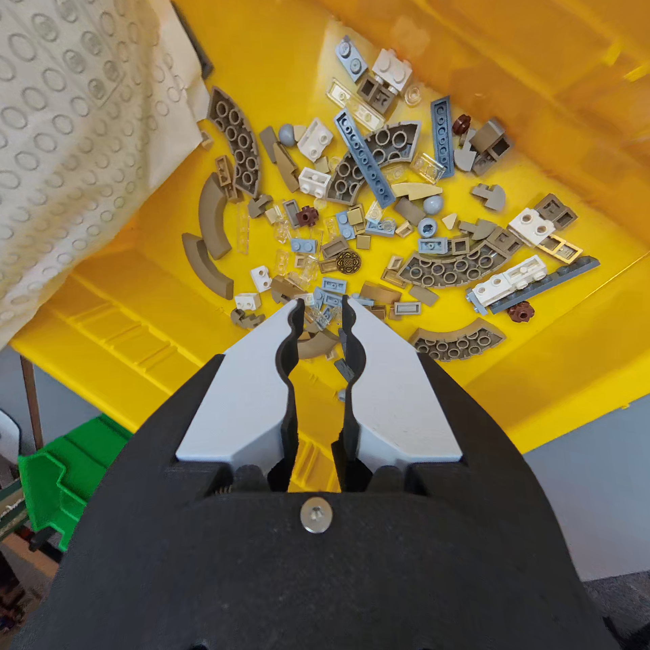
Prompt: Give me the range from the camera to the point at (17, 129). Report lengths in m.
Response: I'd say 0.090 metres.

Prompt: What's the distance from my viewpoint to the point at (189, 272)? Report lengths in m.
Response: The point at (189, 272) sits about 0.212 metres away.

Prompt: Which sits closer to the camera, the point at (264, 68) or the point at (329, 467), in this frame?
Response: That's the point at (264, 68).

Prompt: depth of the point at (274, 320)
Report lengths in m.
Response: Around 0.113 metres.

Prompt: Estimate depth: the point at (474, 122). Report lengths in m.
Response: Estimated at 0.124 metres.

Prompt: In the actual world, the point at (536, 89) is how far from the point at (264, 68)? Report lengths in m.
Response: approx 0.125 metres

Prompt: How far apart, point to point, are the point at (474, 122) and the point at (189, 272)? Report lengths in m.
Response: Straight line: 0.202 metres.

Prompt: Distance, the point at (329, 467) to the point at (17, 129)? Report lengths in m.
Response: roughly 0.210 metres

